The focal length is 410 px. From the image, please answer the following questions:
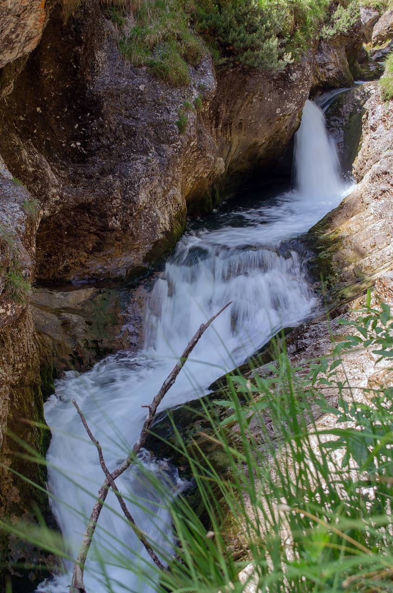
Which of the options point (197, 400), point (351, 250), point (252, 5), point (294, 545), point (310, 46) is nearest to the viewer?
point (294, 545)

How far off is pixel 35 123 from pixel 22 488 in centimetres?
475

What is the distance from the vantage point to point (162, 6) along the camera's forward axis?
683cm

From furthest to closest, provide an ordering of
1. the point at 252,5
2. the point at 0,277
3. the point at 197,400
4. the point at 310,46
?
the point at 310,46 → the point at 252,5 → the point at 197,400 → the point at 0,277

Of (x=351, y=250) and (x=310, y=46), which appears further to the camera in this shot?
(x=310, y=46)

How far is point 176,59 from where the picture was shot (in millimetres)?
6484

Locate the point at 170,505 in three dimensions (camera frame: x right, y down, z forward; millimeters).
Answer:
(-64, 519, 1016)

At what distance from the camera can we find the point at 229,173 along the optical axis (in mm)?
9469

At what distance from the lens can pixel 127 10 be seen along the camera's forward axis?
6.52 m

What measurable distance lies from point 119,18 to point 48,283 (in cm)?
426

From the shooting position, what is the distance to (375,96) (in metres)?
6.73

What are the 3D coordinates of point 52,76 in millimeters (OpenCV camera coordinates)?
(-2001, -3064, 5680)

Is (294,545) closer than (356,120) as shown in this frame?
Yes

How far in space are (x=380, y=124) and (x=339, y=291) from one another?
3.08 m

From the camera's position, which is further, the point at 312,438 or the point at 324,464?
the point at 312,438

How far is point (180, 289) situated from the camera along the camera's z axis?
6.13 meters

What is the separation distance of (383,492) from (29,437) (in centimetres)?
306

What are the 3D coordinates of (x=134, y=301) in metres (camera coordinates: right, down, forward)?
(-0.88, 0.08, 5.78)

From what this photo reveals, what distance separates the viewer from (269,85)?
8.36 meters

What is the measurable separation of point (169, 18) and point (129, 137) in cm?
234

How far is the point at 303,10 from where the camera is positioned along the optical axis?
8453mm

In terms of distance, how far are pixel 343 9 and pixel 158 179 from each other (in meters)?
8.21

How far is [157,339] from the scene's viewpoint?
5.68 meters
